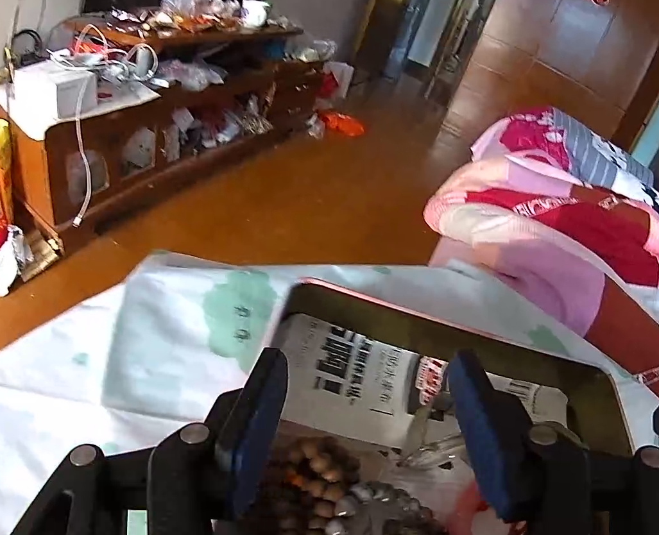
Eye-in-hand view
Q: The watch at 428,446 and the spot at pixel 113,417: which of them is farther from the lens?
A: The farther one is the watch at 428,446.
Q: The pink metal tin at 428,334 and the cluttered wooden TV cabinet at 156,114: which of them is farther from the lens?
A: The farther one is the cluttered wooden TV cabinet.
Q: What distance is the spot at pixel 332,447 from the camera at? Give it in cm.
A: I'd say 16.1 centimetres.
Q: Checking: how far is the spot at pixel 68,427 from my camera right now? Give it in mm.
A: I'd say 133 millimetres.
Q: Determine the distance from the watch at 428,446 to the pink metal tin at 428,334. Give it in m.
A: 0.058 metres
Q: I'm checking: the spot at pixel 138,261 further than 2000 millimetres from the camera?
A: No
